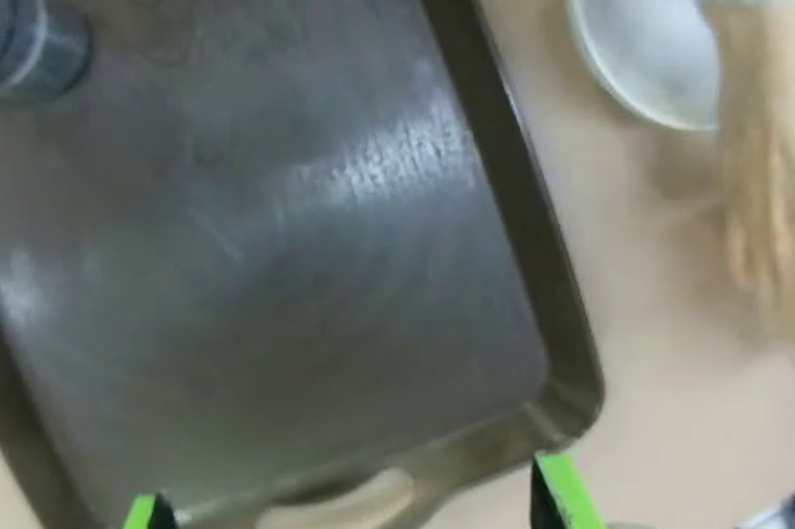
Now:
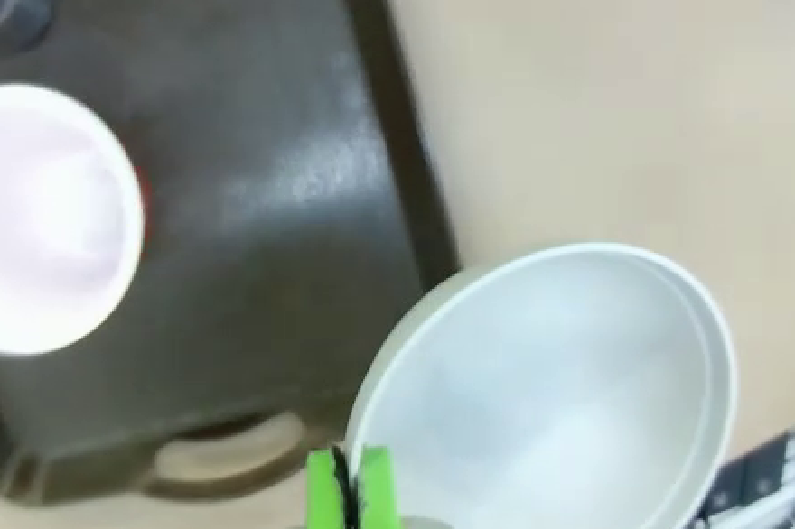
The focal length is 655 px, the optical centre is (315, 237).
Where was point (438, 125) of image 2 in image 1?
[540, 131]
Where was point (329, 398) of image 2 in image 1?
[439, 446]
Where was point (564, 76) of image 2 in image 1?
[668, 62]
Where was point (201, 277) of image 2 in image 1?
[293, 329]
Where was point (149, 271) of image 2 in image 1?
[233, 328]
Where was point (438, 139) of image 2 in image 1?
[541, 148]
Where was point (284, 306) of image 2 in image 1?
[389, 351]
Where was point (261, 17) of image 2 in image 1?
[330, 28]
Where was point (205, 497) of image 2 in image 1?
out of view
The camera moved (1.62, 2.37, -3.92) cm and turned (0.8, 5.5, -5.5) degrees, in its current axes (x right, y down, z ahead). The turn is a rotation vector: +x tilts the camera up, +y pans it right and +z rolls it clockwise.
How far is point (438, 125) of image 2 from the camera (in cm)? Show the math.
Match in image 1: (540, 131)
Lens distortion: too large to triangulate
Estimated depth ≈ 34.9 cm
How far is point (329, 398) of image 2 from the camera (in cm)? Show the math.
Match in image 1: (439, 446)
Lens distortion: too large to triangulate
Estimated depth ≈ 35.0 cm
